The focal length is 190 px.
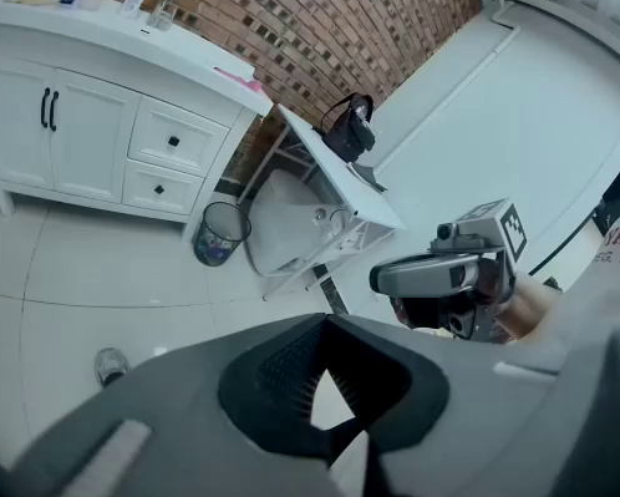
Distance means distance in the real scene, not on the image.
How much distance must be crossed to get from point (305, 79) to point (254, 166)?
74.8 cm

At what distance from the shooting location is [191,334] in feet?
2.491

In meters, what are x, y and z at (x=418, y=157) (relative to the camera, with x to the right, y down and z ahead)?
(0.815, -0.664, 1.158)

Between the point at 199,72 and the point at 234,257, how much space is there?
953 millimetres

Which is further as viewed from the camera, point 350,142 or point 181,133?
point 350,142

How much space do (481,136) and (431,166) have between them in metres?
0.450

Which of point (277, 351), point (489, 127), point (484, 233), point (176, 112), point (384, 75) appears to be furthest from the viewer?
point (384, 75)

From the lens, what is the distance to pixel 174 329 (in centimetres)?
72.1

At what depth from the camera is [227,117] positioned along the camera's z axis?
53.7cm

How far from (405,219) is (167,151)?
1400 mm

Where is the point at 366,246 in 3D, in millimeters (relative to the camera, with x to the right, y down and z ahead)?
(370, -12, 1194)

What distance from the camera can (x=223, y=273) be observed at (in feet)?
3.360

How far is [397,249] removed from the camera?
49.48 inches

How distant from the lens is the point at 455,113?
0.957 metres

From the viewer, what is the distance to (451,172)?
102.7cm

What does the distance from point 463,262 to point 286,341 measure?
0.148 m

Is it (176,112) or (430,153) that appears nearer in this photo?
(176,112)

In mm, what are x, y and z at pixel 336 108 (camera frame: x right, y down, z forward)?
(203, -1113, 1238)

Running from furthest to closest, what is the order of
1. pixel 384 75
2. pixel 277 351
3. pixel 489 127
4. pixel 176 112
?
pixel 384 75 → pixel 489 127 → pixel 176 112 → pixel 277 351

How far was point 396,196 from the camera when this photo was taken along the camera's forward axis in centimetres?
126.6

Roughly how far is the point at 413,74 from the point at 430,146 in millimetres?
826

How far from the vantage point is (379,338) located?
3.07 inches

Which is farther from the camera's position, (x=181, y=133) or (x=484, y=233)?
(x=181, y=133)
